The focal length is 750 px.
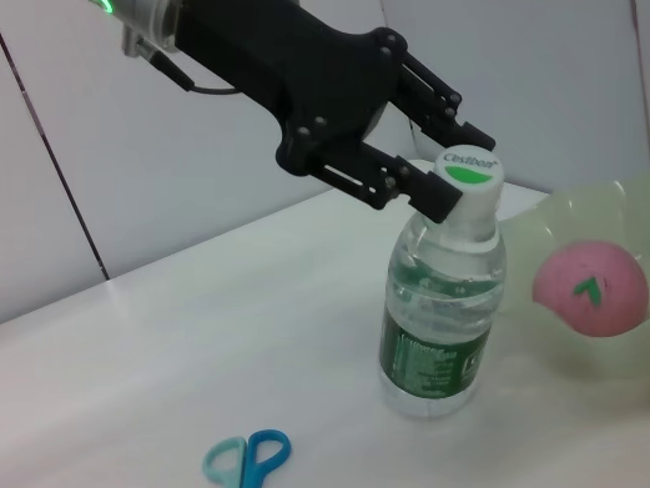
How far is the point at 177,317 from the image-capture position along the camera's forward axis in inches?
27.42

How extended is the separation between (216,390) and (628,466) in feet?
0.966

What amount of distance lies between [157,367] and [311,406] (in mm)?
168

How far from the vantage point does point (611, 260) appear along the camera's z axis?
1.479 ft

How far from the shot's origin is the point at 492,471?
398 millimetres

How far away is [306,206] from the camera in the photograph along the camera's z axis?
2.915ft

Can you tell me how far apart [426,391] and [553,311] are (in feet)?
0.315

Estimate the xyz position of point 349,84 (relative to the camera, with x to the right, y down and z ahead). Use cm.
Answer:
(1.1, -6.9, 32.5)

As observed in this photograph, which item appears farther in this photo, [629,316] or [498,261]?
[629,316]

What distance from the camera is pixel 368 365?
0.529 metres

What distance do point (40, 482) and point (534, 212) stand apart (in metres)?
0.387

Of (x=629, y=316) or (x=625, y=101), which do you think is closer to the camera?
(x=629, y=316)

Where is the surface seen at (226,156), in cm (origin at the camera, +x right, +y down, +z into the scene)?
(-11.2, -9.9, 86.3)

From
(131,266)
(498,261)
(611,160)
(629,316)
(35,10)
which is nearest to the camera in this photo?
(498,261)

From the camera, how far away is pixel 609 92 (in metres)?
0.590

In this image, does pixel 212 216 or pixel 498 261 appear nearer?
pixel 498 261

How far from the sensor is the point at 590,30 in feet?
1.909

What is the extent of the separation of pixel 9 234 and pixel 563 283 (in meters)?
0.579

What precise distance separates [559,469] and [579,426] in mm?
35

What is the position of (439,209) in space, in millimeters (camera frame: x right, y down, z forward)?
(53, -16, 345)

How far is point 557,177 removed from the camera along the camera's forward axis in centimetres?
70.1

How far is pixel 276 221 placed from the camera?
34.08 inches

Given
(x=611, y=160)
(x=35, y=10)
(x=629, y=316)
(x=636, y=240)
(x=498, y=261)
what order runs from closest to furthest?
(x=498, y=261) < (x=629, y=316) < (x=636, y=240) < (x=611, y=160) < (x=35, y=10)
